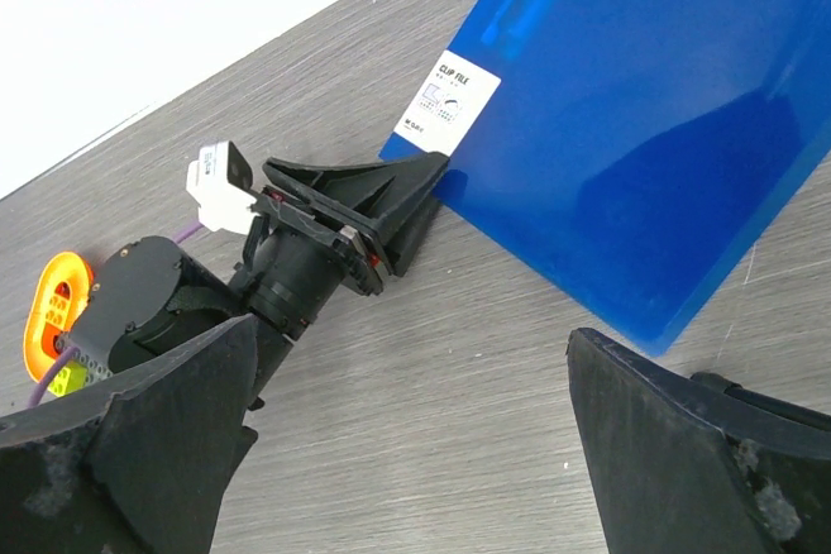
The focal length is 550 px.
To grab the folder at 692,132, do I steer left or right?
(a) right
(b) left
a
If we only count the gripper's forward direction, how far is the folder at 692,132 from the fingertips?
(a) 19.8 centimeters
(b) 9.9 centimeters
a
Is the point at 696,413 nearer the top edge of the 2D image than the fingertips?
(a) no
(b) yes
a
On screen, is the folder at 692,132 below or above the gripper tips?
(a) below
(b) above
b
